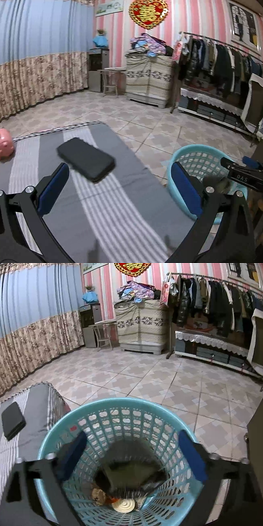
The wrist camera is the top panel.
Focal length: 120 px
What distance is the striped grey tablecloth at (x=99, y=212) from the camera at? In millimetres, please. 184 millimetres
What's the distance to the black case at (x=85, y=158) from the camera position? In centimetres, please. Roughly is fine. 28 centimetres
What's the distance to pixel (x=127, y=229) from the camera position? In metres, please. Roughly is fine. 0.16 metres
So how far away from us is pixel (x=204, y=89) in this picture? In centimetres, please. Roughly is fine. 189 centimetres
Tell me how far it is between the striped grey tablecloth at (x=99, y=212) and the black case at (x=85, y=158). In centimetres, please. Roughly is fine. 13 centimetres
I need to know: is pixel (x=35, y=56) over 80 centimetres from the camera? yes
